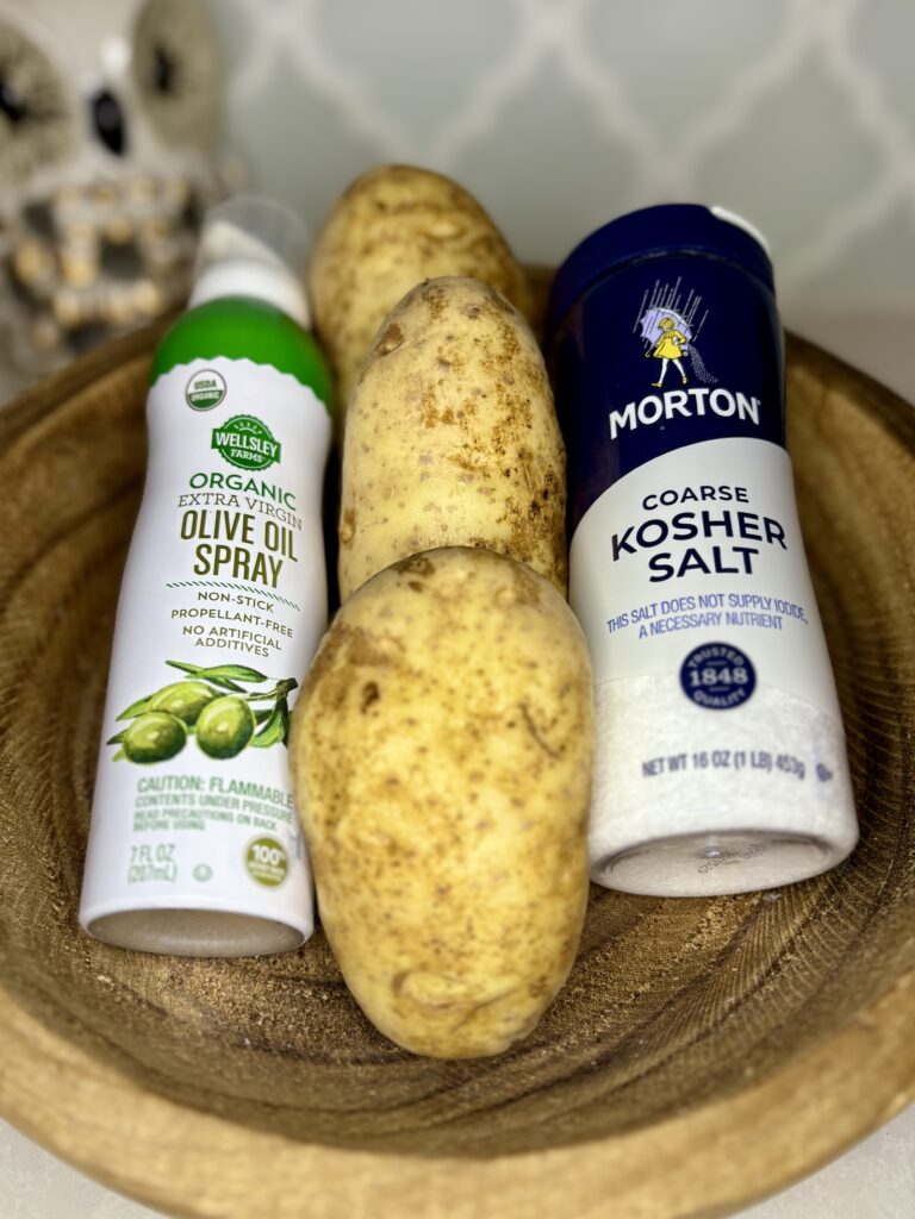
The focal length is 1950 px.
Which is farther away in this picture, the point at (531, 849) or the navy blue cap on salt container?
navy blue cap on salt container
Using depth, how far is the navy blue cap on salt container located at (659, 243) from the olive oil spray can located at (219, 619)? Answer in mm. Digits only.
159
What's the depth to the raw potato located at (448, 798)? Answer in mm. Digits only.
460
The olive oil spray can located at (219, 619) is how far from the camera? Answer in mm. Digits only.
511
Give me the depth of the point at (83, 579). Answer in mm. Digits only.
588
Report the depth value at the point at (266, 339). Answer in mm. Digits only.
556
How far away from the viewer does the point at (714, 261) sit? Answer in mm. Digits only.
537
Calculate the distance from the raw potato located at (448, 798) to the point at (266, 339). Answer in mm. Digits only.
163
